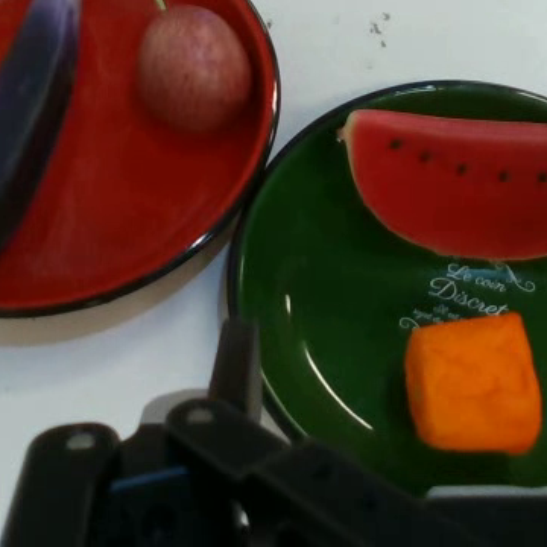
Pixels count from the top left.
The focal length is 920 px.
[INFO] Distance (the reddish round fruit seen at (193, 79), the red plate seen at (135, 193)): 7.1 cm
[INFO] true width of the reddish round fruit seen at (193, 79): 5.8 cm
